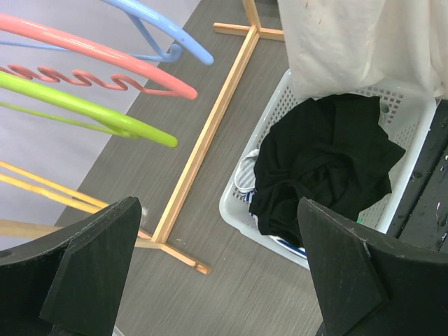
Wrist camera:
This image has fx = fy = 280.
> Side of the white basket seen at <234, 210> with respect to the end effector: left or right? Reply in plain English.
Relative to the gripper, the white basket seen at <234, 210> is on the right.
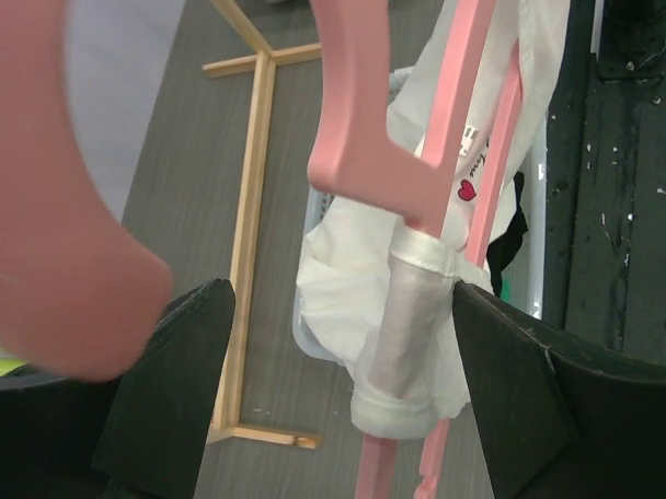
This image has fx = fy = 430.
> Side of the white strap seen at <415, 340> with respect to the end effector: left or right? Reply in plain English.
Relative to the gripper, the white strap seen at <415, 340> is on the right.
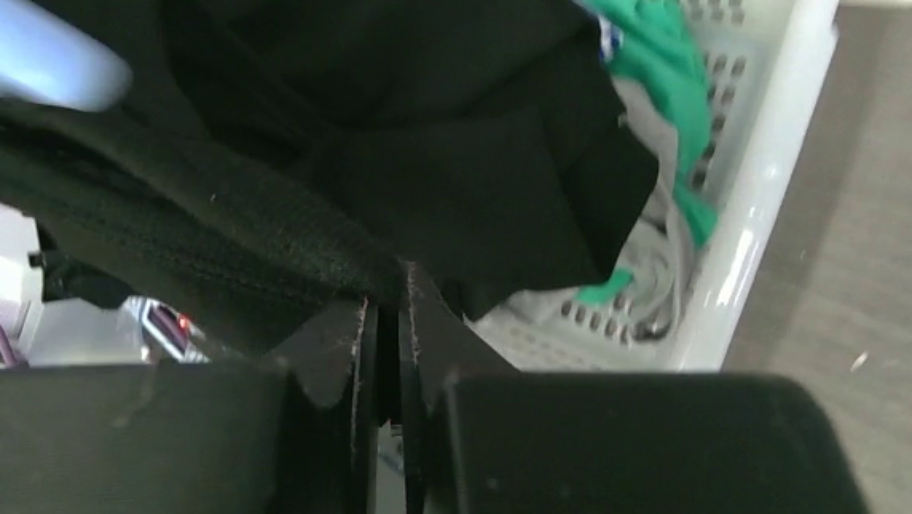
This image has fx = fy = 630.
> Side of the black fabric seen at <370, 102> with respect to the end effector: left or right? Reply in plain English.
Relative to the gripper, the black fabric seen at <370, 102> is on the left.
